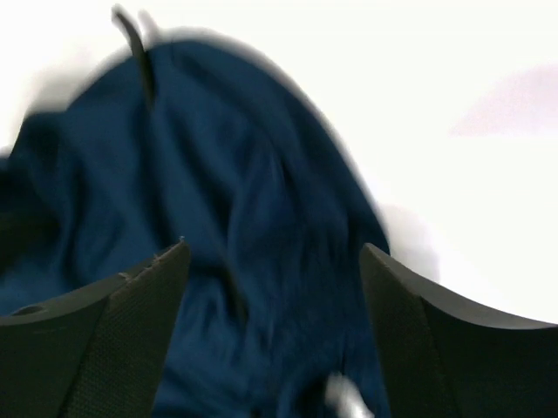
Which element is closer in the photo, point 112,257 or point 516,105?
point 516,105

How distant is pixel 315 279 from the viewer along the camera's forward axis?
228 millimetres

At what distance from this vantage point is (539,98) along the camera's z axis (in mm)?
168

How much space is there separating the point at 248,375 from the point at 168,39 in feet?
0.83

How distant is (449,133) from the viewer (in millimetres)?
185

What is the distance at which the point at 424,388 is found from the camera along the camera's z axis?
0.258 feet

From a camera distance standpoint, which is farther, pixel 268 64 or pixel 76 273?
pixel 76 273

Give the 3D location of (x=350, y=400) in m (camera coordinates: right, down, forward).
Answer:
(0.049, 0.152, 0.266)

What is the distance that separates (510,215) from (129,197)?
23.2 centimetres

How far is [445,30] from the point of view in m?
0.17

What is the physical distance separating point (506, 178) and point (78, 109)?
0.26m

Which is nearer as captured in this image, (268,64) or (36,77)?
(268,64)

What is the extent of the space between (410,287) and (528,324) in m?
0.03

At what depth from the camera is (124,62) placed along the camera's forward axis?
214 millimetres

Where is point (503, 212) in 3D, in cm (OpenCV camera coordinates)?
(12.3, 0.3, 19.2)

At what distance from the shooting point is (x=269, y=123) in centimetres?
20.1

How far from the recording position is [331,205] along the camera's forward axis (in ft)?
0.70

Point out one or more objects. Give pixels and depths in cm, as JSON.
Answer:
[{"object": "drawstring", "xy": [135, 39], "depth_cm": 20.1}]
